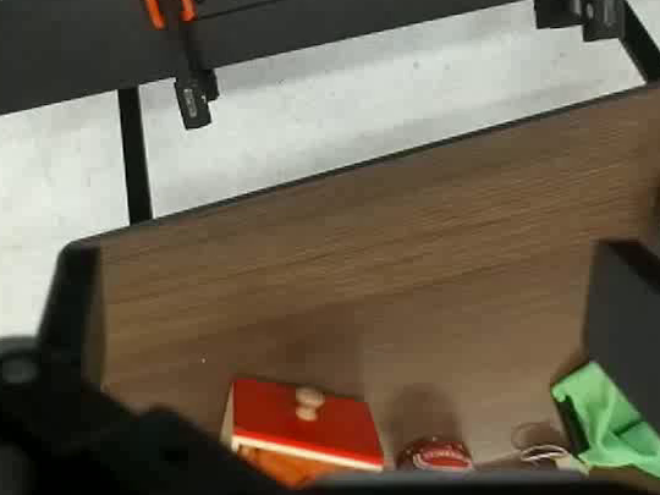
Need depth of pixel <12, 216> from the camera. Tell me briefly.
Looks like 1.416m.
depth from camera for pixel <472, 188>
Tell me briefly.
Somewhere near 0.730m.
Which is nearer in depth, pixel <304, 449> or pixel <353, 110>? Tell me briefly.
The closer one is pixel <304, 449>.
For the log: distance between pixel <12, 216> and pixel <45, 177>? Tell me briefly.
~0.090m
